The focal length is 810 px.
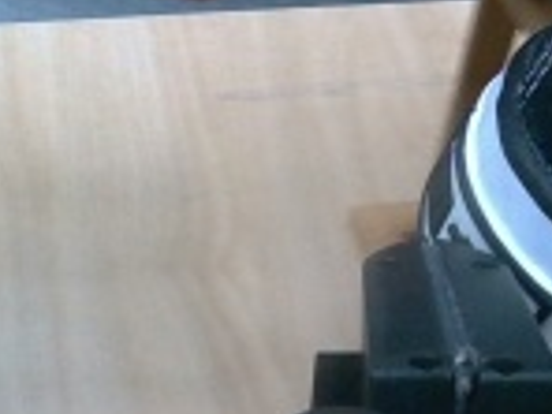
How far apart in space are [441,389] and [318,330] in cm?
28.5

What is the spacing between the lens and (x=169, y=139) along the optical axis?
0.44 metres

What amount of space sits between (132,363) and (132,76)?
0.19 meters

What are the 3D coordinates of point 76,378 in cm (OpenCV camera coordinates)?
(-8.2, 7.2, 34.0)

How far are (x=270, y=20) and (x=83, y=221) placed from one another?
19.1cm

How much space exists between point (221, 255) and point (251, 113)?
102mm

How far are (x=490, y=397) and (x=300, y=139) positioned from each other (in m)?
0.37

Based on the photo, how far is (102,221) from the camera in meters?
0.40

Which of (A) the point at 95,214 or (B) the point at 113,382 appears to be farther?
(A) the point at 95,214

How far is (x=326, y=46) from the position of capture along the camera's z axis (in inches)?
19.76

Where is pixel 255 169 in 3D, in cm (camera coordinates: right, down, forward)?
(-1.0, -1.9, 42.7)

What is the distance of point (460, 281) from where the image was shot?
0.11m

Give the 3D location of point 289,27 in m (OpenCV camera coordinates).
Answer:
(0.009, -0.110, 0.513)

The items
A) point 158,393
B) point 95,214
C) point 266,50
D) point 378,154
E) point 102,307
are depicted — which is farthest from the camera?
point 266,50

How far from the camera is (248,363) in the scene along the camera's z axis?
348mm

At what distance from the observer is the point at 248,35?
504 mm

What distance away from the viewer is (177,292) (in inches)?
14.66

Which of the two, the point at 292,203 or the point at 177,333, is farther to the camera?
the point at 292,203

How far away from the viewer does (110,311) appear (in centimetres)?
36.4

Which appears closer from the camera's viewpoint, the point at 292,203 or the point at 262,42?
the point at 292,203

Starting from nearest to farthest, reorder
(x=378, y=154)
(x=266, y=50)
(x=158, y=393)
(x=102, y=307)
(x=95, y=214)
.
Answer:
(x=158, y=393) < (x=102, y=307) < (x=95, y=214) < (x=378, y=154) < (x=266, y=50)

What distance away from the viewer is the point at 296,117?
0.46 m

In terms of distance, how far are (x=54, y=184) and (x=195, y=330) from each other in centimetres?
11.2
